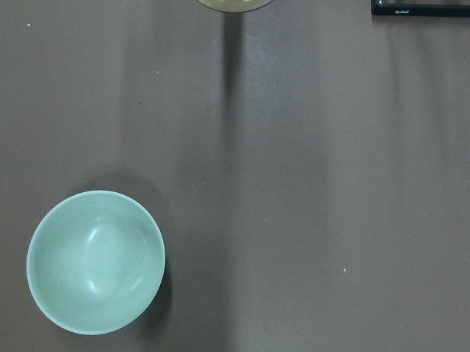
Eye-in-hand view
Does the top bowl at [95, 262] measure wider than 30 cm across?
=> no
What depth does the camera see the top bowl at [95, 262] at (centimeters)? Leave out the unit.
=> 37.4
